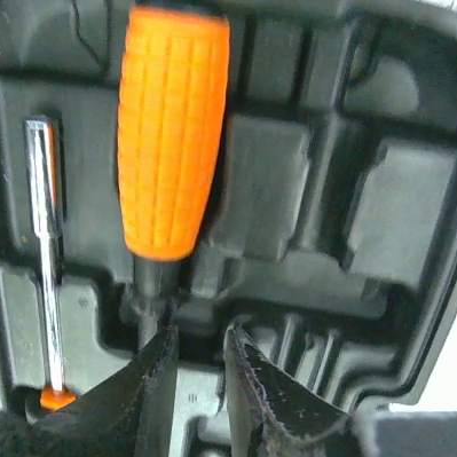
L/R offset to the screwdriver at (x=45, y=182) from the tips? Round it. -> Left 2 in.
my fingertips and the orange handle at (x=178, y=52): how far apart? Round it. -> 3 in.
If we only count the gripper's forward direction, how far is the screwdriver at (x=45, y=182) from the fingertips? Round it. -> 1 in.
